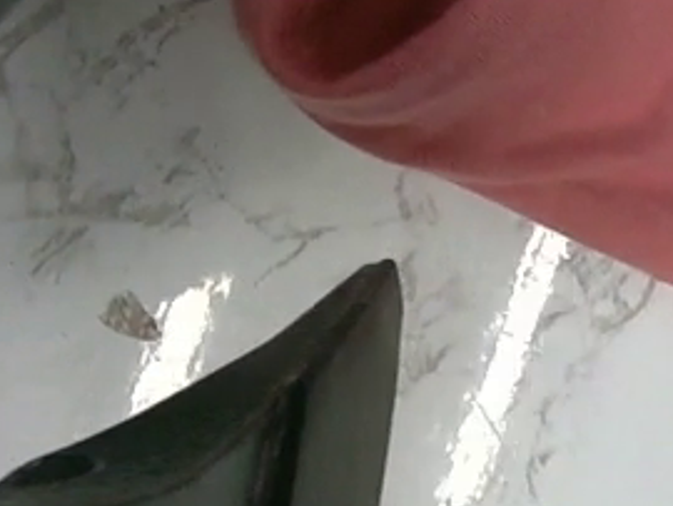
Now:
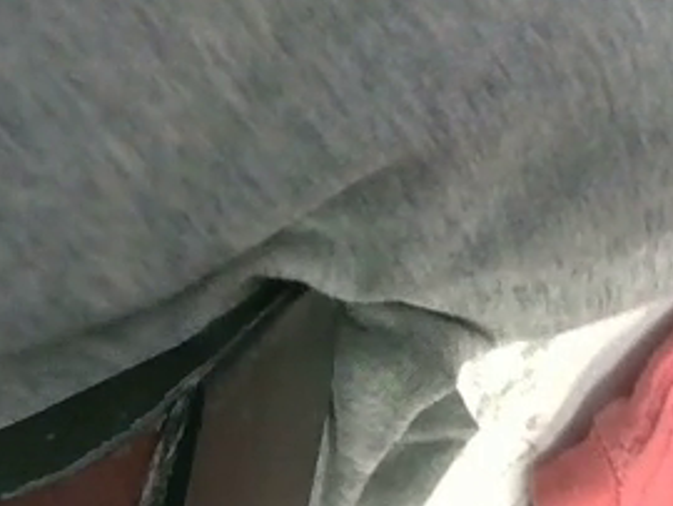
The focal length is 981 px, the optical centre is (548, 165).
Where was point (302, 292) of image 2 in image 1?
on the gripper
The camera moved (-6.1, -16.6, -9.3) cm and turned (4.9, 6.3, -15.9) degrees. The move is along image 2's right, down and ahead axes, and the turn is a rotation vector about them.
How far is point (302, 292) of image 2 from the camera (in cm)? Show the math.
Match in image 1: it moves with the camera, so can't triangulate
Depth by eye ≈ 13.1 cm
